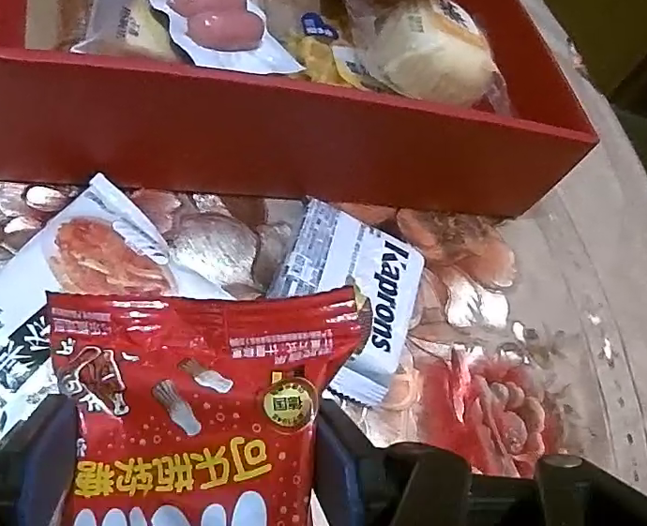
Q1. I'd like the distance from the camera to the red Trolli candy bag at (200, 443). Give it in centimeters. Roughly is fine. Number only.
A1. 14

Q2. What depth does the camera see the white snack bag at (7, 338) at? Give it in centimeters. Roughly is fine. Number only.
A2. 21

Q3. From where this photo was taken, how far away is the round bun at (433, 49)? Give it in centimeters. Roughly is fine. Number only.
A3. 31

Q4. For the log: distance between the white snack bag at (7, 338) and the round bun at (433, 49)? Give it in centimeters. Roughly is fine. Number only.
A4. 22

